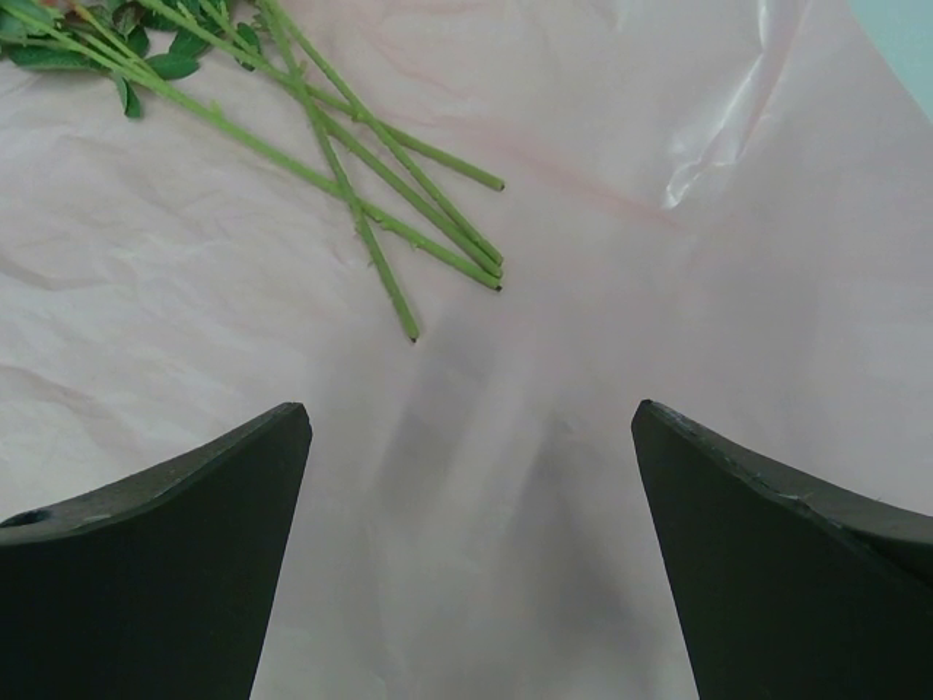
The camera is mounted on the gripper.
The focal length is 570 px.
The forward offset of the paper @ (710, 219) from the gripper's fingertips along the approach axis is 13.5 centimetres.
In the gripper's forward direction, the gap from the tips to the stem @ (273, 21) measures 28.0 centimetres.
In the left-right direction, the paper is displaced from the claw by 11.3 centimetres right.
Horizontally, the stem @ (273, 21) is offset from the gripper to the left.
